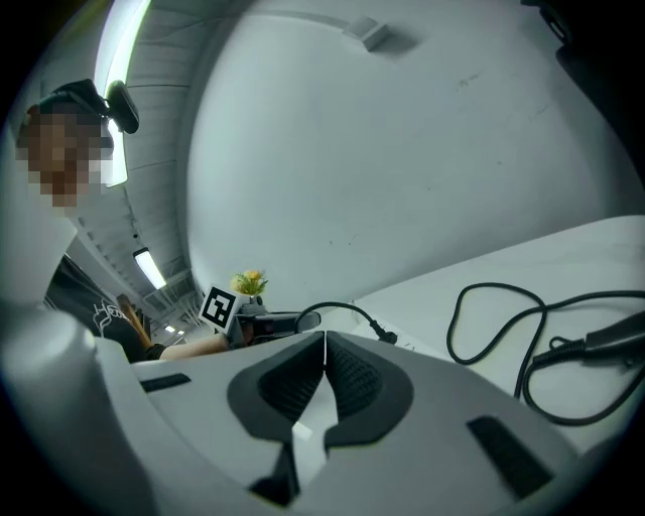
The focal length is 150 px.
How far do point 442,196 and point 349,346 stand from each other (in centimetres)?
39.4

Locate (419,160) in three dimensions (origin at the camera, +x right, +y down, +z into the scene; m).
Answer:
(0.224, -0.227, 0.287)

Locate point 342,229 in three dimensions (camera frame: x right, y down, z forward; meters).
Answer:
(0.058, -0.090, 0.476)

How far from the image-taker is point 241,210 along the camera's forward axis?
71.0 cm

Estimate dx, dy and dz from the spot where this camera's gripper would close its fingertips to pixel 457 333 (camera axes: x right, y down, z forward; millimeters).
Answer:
(207, 61, 65)

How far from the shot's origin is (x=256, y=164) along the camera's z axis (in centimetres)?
53.6

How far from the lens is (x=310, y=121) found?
0.363m

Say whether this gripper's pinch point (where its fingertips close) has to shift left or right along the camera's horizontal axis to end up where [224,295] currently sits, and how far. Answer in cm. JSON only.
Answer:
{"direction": "left", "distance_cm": 14.8}

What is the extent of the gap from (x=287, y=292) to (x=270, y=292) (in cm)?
17.3

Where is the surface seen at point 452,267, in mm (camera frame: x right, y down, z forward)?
(315, 25, 310)

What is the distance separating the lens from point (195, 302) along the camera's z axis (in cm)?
340.0

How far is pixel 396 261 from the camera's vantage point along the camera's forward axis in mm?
426

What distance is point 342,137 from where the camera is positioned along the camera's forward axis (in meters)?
0.349

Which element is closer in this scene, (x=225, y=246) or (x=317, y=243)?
(x=317, y=243)

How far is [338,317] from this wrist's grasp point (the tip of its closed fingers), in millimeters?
466

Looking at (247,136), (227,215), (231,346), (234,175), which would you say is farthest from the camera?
(227,215)

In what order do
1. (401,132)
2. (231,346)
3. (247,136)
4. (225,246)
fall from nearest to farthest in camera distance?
(231,346)
(401,132)
(247,136)
(225,246)

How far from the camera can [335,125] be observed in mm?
340

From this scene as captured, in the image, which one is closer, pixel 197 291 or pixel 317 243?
pixel 317 243

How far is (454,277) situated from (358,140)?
0.405m

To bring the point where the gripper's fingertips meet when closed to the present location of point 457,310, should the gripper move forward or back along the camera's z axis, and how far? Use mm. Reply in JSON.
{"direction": "forward", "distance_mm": 92}

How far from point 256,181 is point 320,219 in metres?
0.344

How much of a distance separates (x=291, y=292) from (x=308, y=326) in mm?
563

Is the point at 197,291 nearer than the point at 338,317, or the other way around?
the point at 338,317

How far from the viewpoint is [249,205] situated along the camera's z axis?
659mm

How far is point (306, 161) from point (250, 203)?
36.5cm

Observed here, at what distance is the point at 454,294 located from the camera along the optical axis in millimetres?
237
